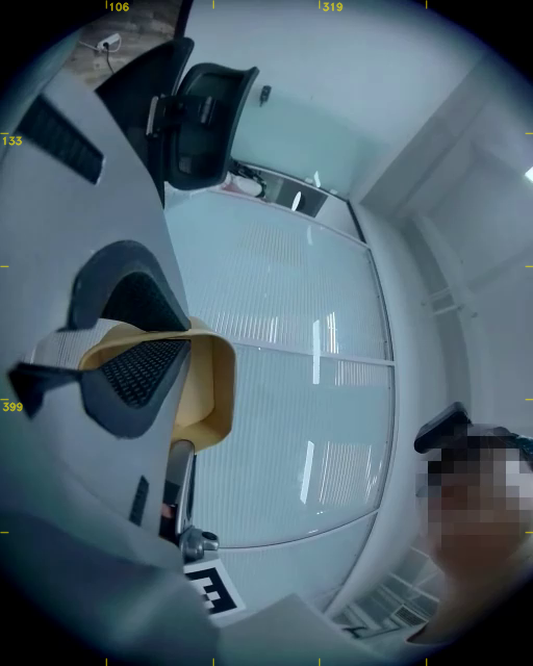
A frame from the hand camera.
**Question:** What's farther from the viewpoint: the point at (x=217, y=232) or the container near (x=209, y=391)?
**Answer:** The point at (x=217, y=232)

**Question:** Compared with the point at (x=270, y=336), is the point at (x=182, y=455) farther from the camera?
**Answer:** No

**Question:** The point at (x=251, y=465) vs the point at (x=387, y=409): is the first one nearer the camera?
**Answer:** Yes

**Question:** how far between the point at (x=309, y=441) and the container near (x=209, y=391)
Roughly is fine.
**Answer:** Approximately 72cm

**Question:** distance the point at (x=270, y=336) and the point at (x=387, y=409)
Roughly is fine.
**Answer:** Approximately 91cm

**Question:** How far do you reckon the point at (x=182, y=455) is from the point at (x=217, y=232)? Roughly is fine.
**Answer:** Approximately 103cm

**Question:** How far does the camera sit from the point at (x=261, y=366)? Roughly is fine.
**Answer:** Approximately 70cm

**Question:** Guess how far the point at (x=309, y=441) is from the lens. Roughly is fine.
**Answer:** Approximately 66cm

